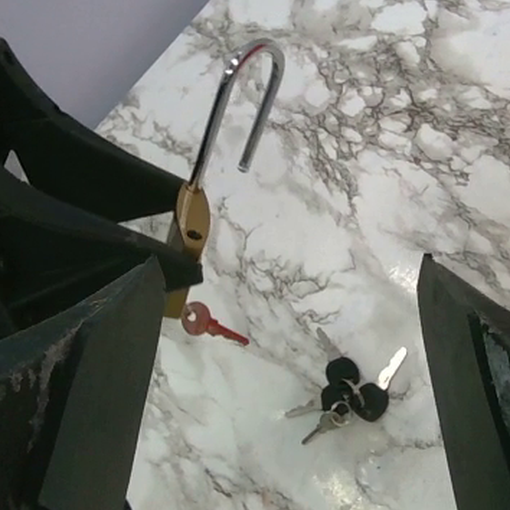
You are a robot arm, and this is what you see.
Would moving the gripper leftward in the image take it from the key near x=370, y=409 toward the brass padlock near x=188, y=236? yes
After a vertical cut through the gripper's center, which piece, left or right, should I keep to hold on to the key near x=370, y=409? right
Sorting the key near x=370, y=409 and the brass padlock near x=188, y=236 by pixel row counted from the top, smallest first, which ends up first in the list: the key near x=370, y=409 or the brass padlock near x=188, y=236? the brass padlock
